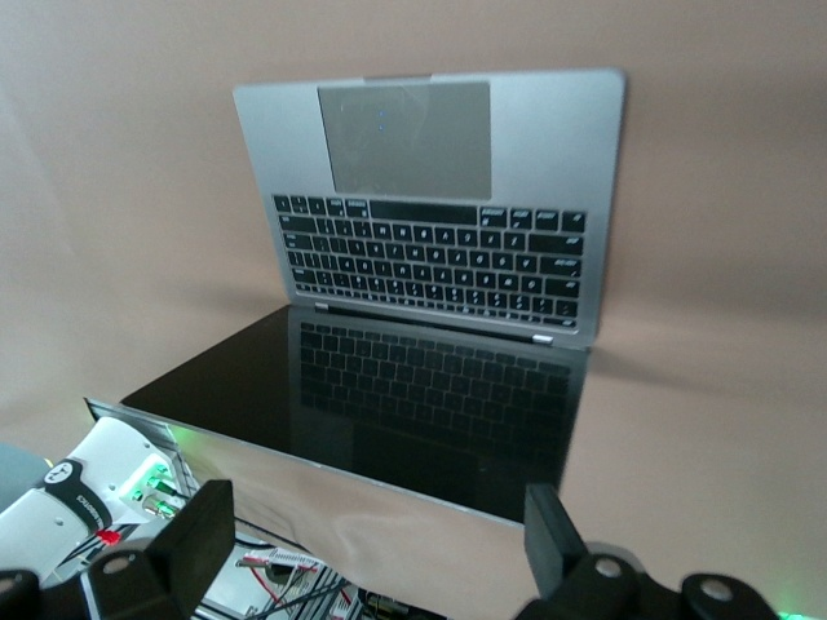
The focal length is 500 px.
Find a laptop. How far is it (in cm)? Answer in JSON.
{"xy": [437, 206], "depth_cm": 39.4}
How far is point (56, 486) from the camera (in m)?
0.725
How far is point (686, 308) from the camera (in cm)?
37.1
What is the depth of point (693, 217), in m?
0.337
